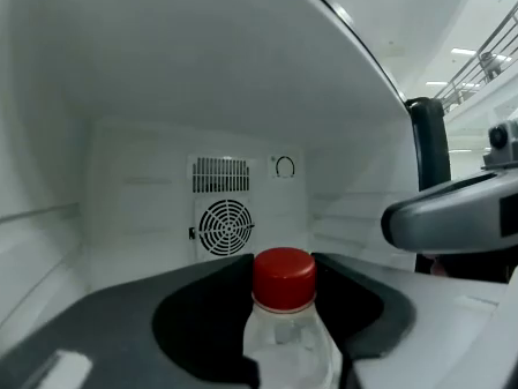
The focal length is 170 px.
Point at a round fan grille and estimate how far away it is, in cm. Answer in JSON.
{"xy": [224, 230], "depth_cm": 22.5}
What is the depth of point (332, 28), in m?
0.084
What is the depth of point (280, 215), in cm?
30.5
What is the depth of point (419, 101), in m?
0.212
